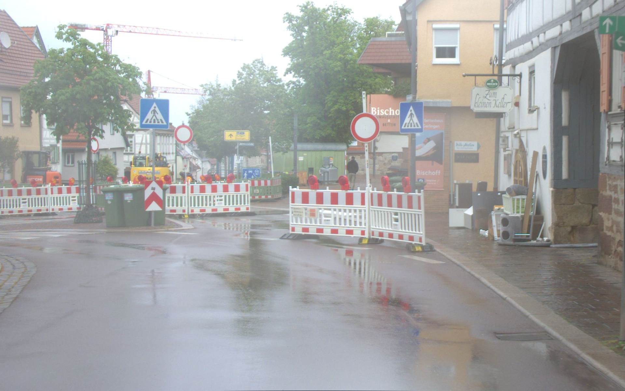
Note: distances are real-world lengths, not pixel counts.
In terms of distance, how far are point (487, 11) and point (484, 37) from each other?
30.0 inches

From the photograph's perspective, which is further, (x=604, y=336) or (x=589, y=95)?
(x=589, y=95)

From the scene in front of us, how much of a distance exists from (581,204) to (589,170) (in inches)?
24.5

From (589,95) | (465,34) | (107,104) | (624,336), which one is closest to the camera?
(624,336)

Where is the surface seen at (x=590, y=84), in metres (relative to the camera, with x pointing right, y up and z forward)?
(5.01, 1.91, 19.99)

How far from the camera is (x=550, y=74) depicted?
21318 millimetres

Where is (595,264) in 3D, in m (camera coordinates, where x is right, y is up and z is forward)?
(4.30, -1.09, 16.79)

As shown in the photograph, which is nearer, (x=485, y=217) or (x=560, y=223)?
(x=560, y=223)

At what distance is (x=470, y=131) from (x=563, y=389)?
1062 inches

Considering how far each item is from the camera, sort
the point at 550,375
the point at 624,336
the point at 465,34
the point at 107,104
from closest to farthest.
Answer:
1. the point at 550,375
2. the point at 624,336
3. the point at 107,104
4. the point at 465,34

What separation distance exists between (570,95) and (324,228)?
5.80m

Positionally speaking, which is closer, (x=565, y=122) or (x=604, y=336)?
(x=604, y=336)

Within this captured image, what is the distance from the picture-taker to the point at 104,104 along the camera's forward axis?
31041 mm

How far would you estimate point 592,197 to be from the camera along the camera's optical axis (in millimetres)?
20043

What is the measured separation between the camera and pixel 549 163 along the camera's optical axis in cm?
2128

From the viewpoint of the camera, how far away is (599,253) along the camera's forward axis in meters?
18.5

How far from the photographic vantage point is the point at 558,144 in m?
20.4

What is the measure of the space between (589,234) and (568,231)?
36 cm

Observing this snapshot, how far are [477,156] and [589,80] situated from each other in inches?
574

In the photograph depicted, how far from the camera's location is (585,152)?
65.9 ft

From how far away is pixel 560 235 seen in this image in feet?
66.4

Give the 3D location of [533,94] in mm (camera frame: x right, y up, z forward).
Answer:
(4654, 2021, 23312)

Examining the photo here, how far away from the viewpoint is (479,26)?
112 ft
